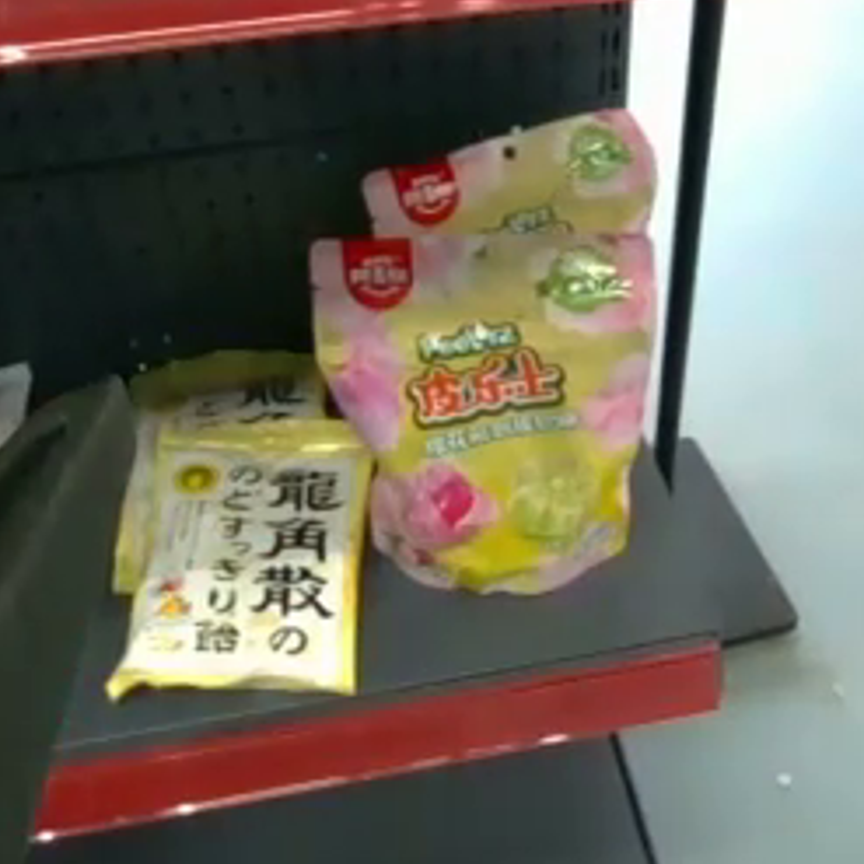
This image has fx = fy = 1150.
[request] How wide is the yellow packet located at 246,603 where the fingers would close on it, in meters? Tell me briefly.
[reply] The yellow packet located at 246,603 is roughly 0.117m across.
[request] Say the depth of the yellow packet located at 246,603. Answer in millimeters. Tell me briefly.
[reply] The yellow packet located at 246,603 lies at roughly 630mm from the camera.
